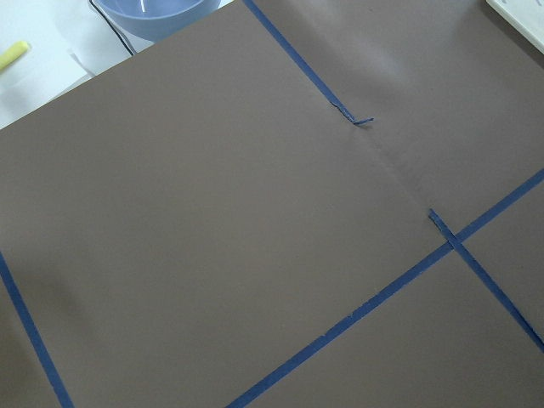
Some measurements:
Estimate the camera's range to pixel (142, 104).
a. 87.9 cm b. 164.9 cm c. 46.8 cm
=> c
Can you tell how far pixel (288, 218) is from the camera?
a. 26.6 cm b. 42.2 cm
=> b
Estimate the true distance between pixel (168, 221) and pixel (57, 316).
a. 92.5 cm b. 14.4 cm c. 26.7 cm d. 49.7 cm
=> b
How much distance separates the camera from pixel (428, 286)?
a. 25.4 cm b. 16.3 cm c. 39.7 cm
=> c
What's the distance from my viewpoint to pixel (168, 221)?
a. 20.3 cm b. 42.4 cm c. 88.7 cm d. 185.7 cm
=> b
What depth does the camera see pixel (306, 135) at?
a. 70.6 cm b. 110.3 cm c. 172.2 cm d. 45.2 cm
=> d
Find the distance between pixel (57, 316) and the camera.
a. 39.5 cm b. 27.3 cm
=> a
I want to know how far pixel (263, 173) is from the camera.
a. 15.6 cm b. 26.1 cm c. 43.9 cm
=> c
